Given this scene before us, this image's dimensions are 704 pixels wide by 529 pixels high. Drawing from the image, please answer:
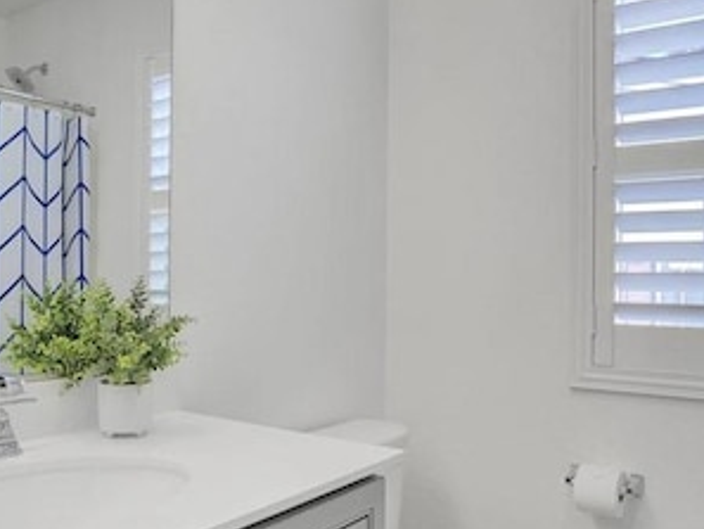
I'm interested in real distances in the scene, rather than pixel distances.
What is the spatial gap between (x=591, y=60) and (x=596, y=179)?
34 centimetres

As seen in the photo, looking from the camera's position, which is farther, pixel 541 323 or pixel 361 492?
pixel 541 323

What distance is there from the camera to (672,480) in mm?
1935

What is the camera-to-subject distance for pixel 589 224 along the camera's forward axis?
2052mm

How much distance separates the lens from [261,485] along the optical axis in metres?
1.12

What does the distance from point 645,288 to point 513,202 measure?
469mm

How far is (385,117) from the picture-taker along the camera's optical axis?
247 centimetres

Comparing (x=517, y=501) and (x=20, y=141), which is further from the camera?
(x=517, y=501)

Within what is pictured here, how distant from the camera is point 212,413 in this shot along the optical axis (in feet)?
5.84

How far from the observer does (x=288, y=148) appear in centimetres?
203

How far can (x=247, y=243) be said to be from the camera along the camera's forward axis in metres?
1.89

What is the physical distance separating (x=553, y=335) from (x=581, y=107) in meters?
0.67

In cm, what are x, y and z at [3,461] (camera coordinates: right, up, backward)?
(-62, -35, -122)

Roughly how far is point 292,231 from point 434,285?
0.57 metres

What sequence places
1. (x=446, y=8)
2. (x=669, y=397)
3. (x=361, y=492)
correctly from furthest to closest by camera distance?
(x=446, y=8) → (x=669, y=397) → (x=361, y=492)

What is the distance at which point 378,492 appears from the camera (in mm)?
1337

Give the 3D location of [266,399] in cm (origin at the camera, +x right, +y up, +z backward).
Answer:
(-24, -38, -195)

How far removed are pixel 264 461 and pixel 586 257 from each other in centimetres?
121

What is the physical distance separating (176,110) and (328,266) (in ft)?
2.33

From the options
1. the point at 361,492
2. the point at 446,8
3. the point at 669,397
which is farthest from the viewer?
the point at 446,8

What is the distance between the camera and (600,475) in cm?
194

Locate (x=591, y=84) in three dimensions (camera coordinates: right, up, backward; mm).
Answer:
(682, 514, -2059)

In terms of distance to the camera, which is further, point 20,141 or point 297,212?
point 297,212
